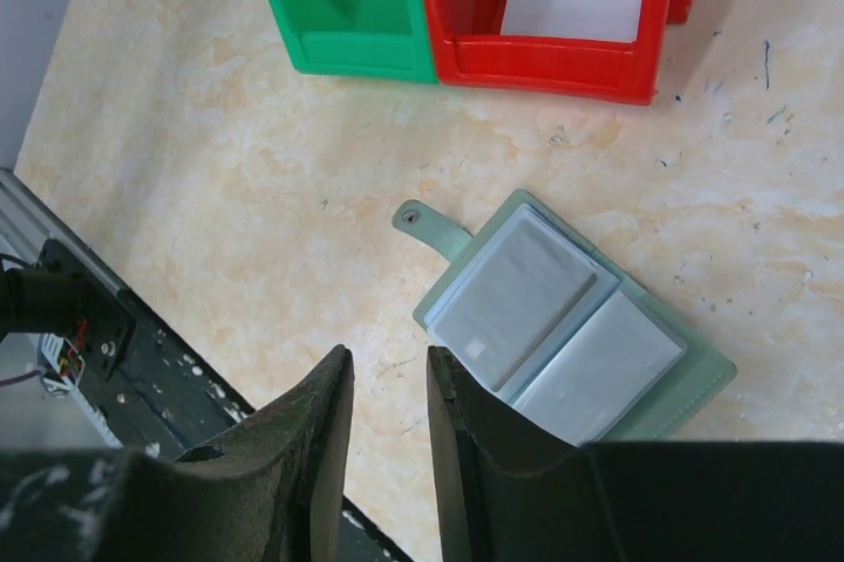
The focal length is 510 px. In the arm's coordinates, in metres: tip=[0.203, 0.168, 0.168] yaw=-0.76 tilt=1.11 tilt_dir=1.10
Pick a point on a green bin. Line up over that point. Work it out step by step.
Green bin: pixel (351, 38)
Going straight down, the gripper lands at: (532, 361)
Gap right in the picture ≈ -0.095 m
Gap up in the picture ≈ 0.201 m
Picture right, in the arm's axes = (cos(yaw), sin(yaw)) = (cos(-0.76), sin(-0.76)) = (0.725, -0.689)
Picture up, in the arm's axes = (-sin(yaw), cos(yaw)) = (0.689, 0.725)
Move = gap right · picture right + gap up · picture up = -0.095 · (0.725, -0.689) + 0.201 · (0.689, 0.725) = (0.070, 0.211) m
New position = tip + move = (0.203, 0.168) + (0.070, 0.211) = (0.273, 0.379) m
Distance to move = √(0.070² + 0.211²) = 0.222 m
Lined up to begin with (within 0.02 m)? 0.222 ≥ 0.02, so no
